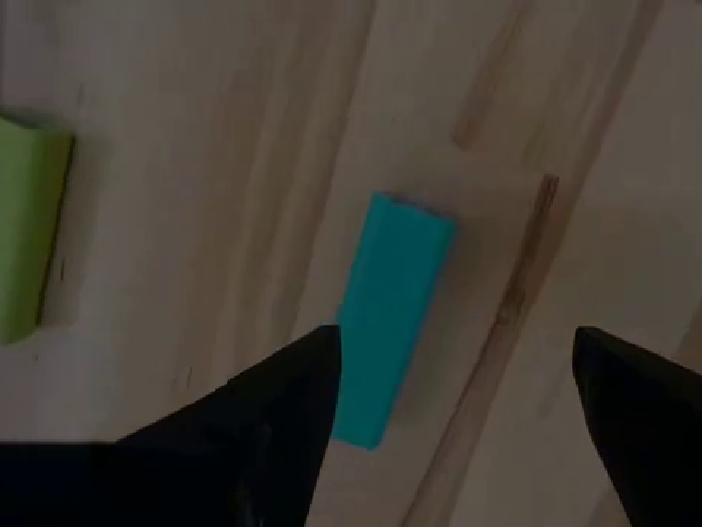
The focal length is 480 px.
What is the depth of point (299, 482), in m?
0.080
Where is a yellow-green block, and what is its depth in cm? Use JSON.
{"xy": [5, 223], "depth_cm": 14.6}
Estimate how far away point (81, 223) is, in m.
0.157
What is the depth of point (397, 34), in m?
0.129
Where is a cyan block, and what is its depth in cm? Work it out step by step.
Location: (391, 312)
Opposite edges: (340, 310), (420, 334)
Size in pixels = √((420 - 340)² + (334 - 310)²) = 84 px
Physical size ≈ 2.4 cm
Depth = focal length × physical size / size in pixels = 480 × 2.4 / 84 = 13.7 cm
